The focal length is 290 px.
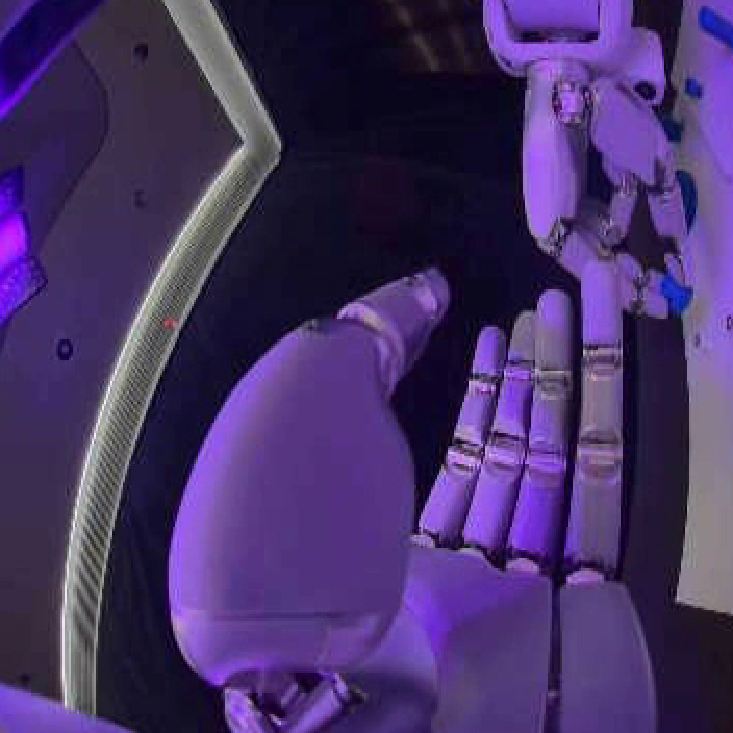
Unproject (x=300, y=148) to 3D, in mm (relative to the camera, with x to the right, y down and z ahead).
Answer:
(-388, -971, 1401)

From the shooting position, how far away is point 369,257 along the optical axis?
0.890 metres

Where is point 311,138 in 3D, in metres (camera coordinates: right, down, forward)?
(-0.334, -1.024, 1.398)

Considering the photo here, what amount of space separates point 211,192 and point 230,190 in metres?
0.102

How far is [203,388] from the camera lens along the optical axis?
998 mm

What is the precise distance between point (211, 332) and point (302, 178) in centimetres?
71.1

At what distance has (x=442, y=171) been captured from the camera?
87.9 cm

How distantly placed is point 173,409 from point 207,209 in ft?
2.548

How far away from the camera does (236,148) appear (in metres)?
1.284

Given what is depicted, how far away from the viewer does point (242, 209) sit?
1349 mm

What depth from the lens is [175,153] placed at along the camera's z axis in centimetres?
106.2

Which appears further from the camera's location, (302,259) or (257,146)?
(257,146)

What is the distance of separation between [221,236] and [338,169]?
0.640 meters

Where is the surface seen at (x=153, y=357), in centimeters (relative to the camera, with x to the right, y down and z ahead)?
(-98.2, -4.3, 110.0)

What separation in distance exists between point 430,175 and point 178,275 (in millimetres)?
1151

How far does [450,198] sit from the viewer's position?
2.705ft

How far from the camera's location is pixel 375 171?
103.3 cm

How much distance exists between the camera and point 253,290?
42.24 inches

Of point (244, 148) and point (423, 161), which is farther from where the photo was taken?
point (244, 148)

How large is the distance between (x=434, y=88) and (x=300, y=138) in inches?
31.35

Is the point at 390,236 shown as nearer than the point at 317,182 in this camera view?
Yes
